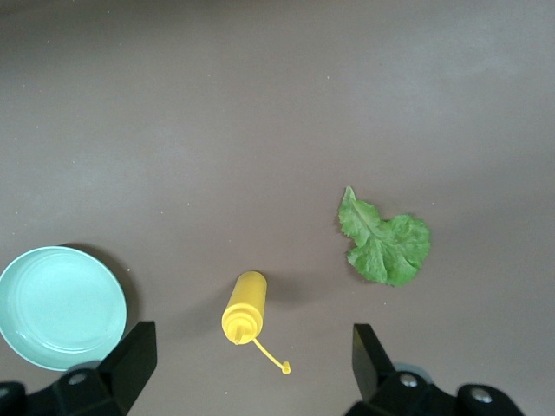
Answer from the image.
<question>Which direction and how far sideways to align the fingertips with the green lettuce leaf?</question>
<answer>Right: 0.175 m.</answer>
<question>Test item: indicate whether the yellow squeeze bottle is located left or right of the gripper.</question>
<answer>Left.</answer>
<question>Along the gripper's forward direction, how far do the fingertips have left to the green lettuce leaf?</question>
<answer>0.343 m.</answer>
